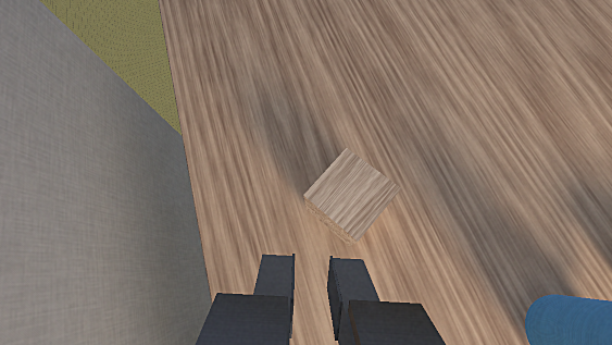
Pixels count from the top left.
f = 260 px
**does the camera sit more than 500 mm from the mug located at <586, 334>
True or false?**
False.

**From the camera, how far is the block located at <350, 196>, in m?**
Approximately 0.228 m.

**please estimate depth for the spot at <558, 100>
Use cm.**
It's roughly 31.9 cm from the lens.

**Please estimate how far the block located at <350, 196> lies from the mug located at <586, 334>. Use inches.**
7.4 in or so.

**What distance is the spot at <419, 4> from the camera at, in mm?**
379 mm, roughly.

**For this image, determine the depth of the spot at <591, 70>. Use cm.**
33.0 cm.

